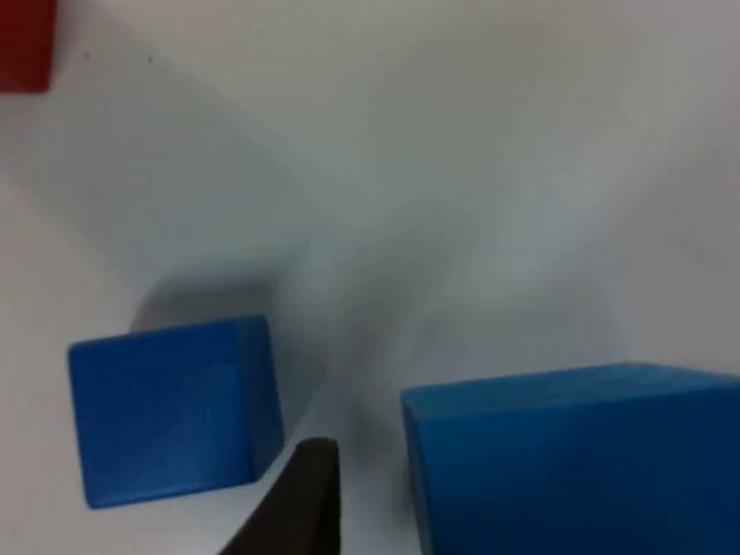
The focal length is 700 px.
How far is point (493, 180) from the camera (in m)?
0.150
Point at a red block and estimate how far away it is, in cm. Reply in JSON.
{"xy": [24, 68], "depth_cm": 14.3}
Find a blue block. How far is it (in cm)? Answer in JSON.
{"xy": [178, 405], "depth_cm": 11.8}
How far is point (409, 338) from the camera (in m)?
0.148
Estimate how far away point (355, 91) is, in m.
0.151
